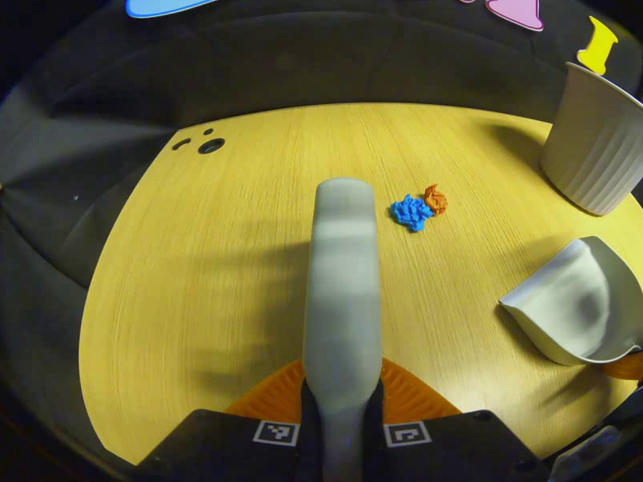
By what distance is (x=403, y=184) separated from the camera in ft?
1.045

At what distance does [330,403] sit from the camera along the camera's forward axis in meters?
0.091

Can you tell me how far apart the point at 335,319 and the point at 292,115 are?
49.6 centimetres

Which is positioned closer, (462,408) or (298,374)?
(298,374)

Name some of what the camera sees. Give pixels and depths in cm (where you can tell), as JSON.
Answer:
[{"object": "dustpan", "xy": [580, 302]}, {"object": "orange crumpled scrap", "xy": [435, 198], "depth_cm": 27.6}, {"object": "yellow wood-grain desktop", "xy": [211, 271], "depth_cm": 26.5}, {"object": "white ribbed garbage bin", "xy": [602, 154]}, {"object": "small broom", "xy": [344, 271], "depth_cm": 12.2}]

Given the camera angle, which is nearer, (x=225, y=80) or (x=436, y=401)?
(x=436, y=401)

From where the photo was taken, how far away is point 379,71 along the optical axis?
38.7cm

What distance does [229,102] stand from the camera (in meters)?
0.441

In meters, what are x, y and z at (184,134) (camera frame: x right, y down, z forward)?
(-0.320, -0.276, 0.484)

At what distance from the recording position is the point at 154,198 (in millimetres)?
359

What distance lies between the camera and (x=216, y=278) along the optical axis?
25.9 cm

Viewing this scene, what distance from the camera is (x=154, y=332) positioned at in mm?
225

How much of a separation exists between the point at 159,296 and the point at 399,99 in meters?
0.586

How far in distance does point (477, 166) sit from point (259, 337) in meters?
0.403

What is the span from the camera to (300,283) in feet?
0.812

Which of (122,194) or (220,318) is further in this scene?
(122,194)

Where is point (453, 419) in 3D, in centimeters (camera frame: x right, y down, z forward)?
(4.5, 7.2, 6.0)

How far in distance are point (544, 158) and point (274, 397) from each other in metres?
0.543
